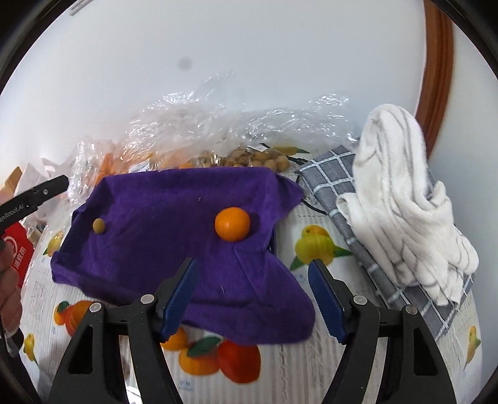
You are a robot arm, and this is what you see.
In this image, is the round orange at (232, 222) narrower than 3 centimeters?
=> no
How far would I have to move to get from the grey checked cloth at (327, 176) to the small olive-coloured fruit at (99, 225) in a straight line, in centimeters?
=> A string stretched from the grey checked cloth at (327, 176) to the small olive-coloured fruit at (99, 225) would measure 36.4 centimeters.
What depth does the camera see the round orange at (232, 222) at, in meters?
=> From the lens, the round orange at (232, 222) is about 0.214 meters away.
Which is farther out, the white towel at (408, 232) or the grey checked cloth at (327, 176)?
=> Of the white towel at (408, 232) and the grey checked cloth at (327, 176), the one farther from the camera is the grey checked cloth.
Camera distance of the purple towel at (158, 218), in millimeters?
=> The purple towel at (158, 218) has a depth from the camera of 264 millimeters.
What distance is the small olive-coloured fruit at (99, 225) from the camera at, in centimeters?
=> The estimated depth of the small olive-coloured fruit at (99, 225) from the camera is 23.6 centimeters.
